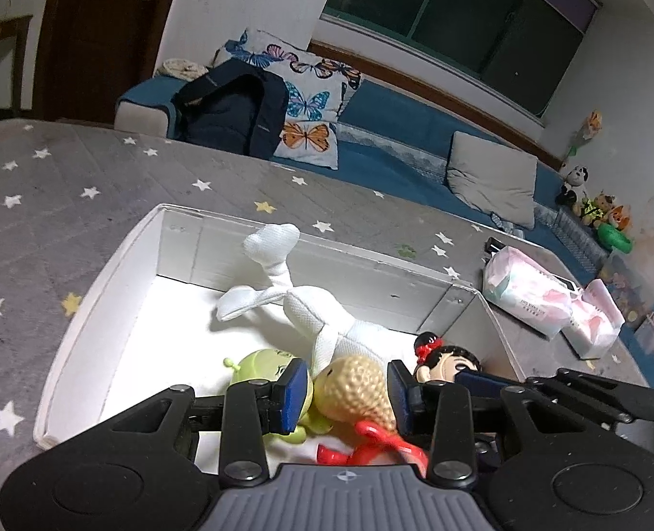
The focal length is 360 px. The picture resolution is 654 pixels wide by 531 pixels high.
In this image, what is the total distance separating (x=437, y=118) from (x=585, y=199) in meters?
1.184

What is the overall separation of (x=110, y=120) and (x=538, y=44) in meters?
3.095

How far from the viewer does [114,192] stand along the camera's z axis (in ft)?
1.124

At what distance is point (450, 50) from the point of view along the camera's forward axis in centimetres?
217.1

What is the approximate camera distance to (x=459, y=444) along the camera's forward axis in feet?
0.219

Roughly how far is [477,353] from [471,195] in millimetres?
1682

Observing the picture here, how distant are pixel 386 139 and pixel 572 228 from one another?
1290 millimetres

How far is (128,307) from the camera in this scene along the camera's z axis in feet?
0.691

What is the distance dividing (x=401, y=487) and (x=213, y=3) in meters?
1.992

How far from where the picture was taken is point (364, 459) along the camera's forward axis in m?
0.172

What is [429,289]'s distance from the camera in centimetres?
29.4

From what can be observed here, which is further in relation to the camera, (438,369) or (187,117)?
(187,117)

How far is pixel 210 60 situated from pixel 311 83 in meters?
0.621

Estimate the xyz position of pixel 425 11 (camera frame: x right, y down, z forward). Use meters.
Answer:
(0.651, -1.799, 1.986)

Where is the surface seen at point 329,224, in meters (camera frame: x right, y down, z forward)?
(0.003, -0.049, 0.433)

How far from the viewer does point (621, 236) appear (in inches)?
62.42

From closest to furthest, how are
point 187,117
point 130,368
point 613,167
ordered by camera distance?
point 130,368 → point 187,117 → point 613,167

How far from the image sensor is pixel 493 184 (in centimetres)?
179.2

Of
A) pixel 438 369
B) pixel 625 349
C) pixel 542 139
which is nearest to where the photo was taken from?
pixel 438 369

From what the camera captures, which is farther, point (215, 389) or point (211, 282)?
point (211, 282)

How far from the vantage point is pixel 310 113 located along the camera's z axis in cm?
143.4

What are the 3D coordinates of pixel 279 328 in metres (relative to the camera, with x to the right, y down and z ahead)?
(-0.037, 0.049, 0.276)

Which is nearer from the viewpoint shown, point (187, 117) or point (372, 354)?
point (372, 354)
